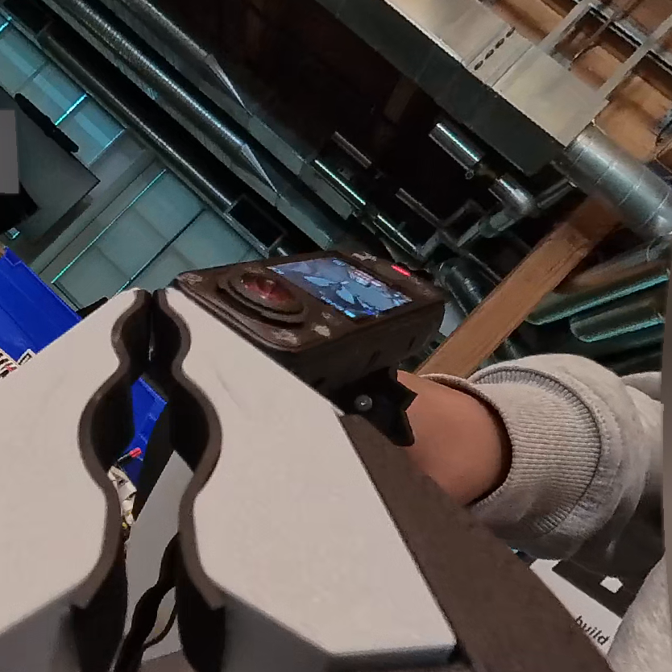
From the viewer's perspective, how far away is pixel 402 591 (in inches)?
2.91

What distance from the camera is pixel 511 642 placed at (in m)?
0.072

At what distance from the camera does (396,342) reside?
21.0 centimetres

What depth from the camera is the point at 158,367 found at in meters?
0.124

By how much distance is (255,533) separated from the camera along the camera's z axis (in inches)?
3.01

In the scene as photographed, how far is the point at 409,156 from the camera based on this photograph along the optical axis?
4757mm

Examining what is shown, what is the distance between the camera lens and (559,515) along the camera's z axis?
1.109 feet

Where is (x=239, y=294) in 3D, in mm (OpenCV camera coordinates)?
(-26, -10, 162)

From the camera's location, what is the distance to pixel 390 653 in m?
0.067

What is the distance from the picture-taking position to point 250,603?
0.068 meters
